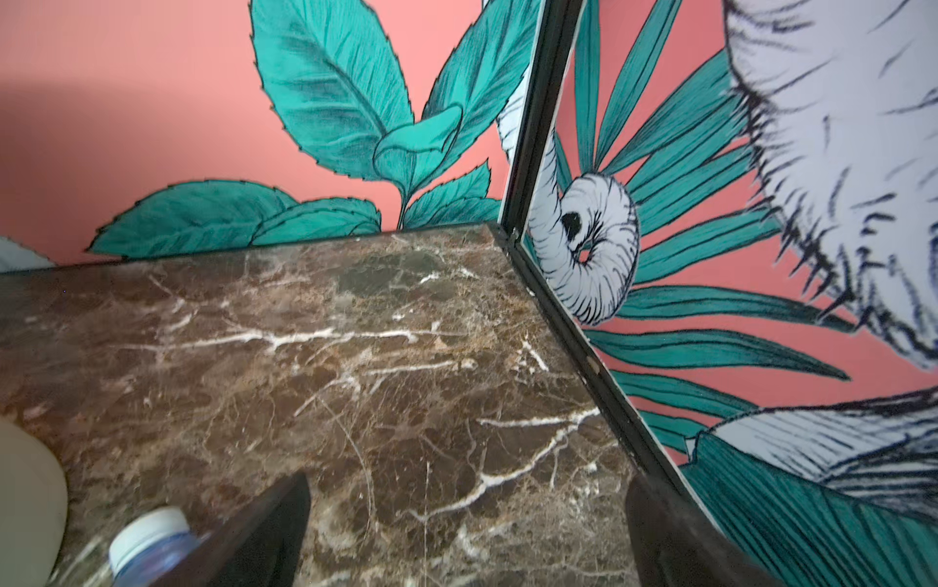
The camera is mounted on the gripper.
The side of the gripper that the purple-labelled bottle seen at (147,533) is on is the left.
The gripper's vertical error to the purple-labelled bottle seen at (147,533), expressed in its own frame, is 10.2 cm down.
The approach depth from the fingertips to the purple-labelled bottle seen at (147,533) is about 5.0 cm.
